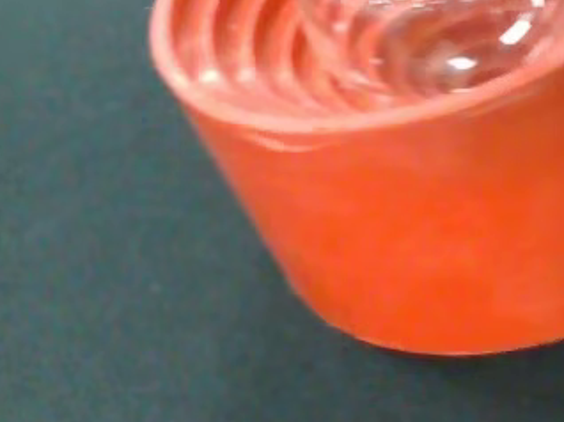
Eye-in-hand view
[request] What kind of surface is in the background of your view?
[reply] It is a plain, dark grey-green surface.
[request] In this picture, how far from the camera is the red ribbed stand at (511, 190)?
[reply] 0.141 m
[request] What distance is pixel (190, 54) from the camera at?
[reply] 0.174 m
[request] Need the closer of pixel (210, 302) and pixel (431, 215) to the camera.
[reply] Pixel (431, 215)
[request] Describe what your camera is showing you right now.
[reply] A bright orange-red, round-sided holder with a ribbed interior fills the upper right of the view and is cut off by the frame. A clear, shiny, rounded object sits inside its opening. The rest of the view is a plain dark surface, and the image is somewhat blurry.
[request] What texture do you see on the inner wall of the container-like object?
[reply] Ribbed, with raised ridges
